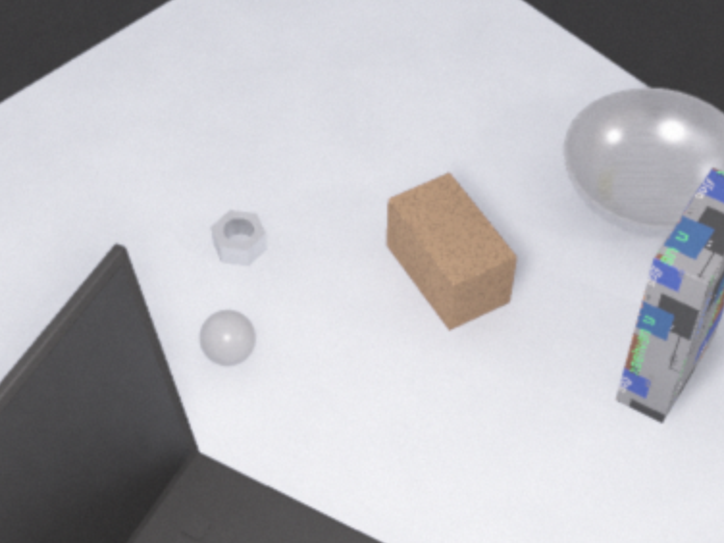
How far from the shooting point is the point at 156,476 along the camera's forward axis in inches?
40.93

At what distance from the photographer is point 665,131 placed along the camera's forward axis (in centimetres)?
127.3

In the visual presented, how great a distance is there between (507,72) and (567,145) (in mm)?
142

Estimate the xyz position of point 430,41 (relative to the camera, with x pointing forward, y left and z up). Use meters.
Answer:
(1.360, -0.061, 0.205)

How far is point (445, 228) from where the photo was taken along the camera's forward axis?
3.778 feet

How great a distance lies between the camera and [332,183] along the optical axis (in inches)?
49.46

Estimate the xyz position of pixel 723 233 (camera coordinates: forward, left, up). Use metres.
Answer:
(1.006, -0.239, 0.025)

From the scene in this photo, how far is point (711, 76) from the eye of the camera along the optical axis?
239.4 centimetres

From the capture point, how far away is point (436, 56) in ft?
4.42

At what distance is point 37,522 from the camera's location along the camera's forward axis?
92.5 centimetres

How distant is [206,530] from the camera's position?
104.5 centimetres

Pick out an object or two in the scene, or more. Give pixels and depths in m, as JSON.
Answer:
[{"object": "bowl", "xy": [649, 156], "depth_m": 1.272}, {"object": "box", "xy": [449, 251], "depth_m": 1.138}]
